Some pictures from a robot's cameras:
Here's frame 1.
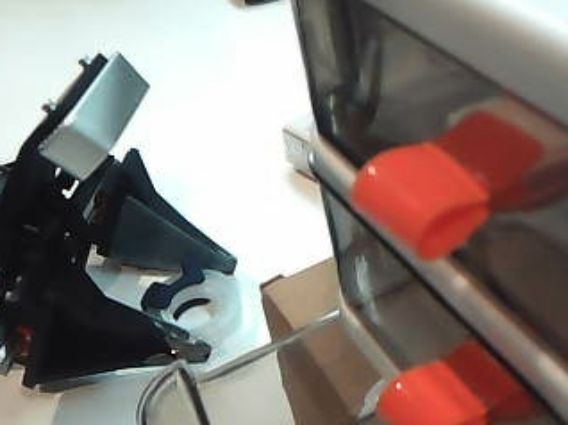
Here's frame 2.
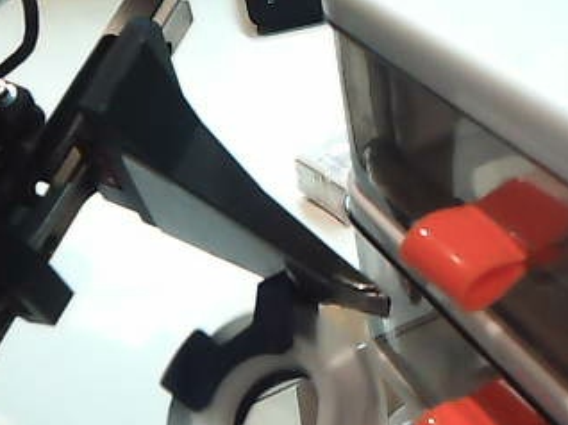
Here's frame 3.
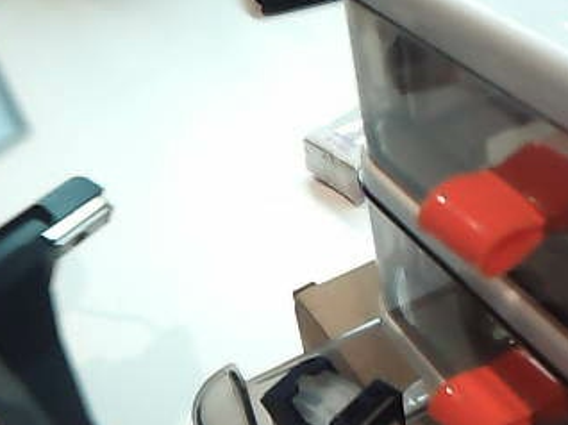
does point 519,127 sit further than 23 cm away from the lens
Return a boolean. False
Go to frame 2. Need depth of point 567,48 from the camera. 12.0 cm
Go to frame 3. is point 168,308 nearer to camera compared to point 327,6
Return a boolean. True
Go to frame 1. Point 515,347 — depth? 12.5 cm
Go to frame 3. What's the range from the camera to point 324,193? 50.7 cm
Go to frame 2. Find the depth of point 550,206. 11.8 cm
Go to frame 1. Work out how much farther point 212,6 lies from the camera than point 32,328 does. 35.7 cm
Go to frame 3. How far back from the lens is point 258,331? 42.4 cm
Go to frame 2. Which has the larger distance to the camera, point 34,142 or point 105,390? Point 105,390
